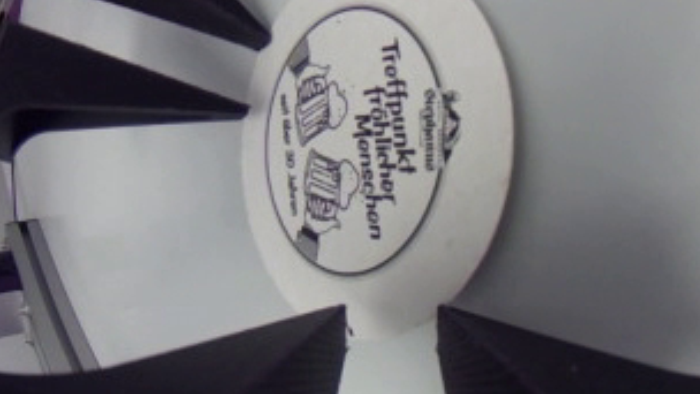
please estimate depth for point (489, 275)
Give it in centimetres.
11.5 cm.

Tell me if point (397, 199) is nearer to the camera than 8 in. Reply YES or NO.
YES.

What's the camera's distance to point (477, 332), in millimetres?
90 mm.

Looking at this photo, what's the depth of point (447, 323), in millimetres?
104 mm.

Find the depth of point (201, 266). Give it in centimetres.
21.4 cm.

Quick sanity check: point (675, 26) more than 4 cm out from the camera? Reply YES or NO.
YES.

